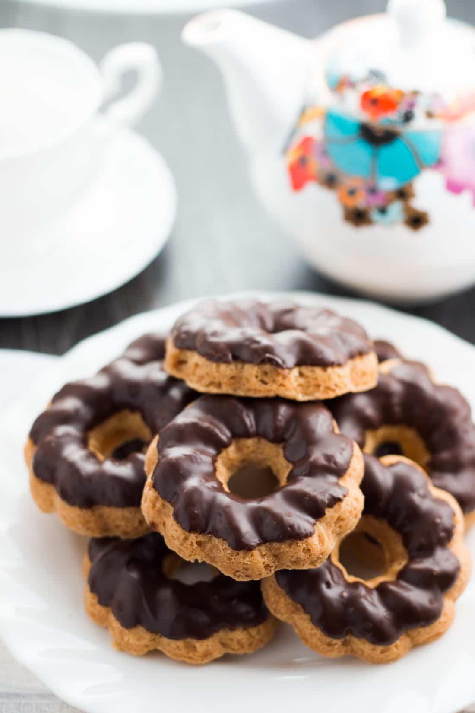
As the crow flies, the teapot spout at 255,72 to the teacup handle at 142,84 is 90 millimeters.
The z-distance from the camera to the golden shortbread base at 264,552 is 403 millimeters.
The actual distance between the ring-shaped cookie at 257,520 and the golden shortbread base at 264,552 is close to 10 millimeters.
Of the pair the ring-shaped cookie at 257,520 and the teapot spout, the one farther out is the teapot spout.
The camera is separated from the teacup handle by 595 millimeters.
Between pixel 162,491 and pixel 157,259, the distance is 210 millimeters.
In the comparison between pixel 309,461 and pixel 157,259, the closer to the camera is pixel 309,461.
